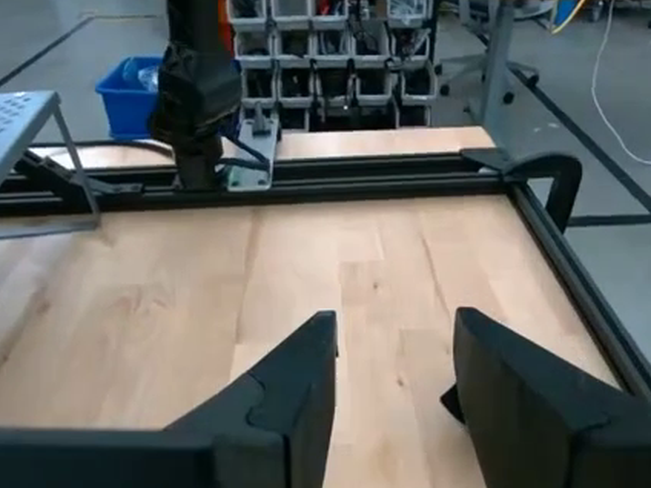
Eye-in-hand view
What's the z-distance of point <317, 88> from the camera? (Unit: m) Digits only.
2.104
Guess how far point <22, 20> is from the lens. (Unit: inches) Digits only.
153.2
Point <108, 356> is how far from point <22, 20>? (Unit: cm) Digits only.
449.3
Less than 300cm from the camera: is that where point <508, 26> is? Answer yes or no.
Yes.
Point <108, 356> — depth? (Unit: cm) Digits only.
41.3
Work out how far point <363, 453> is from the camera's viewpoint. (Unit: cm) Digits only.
33.5
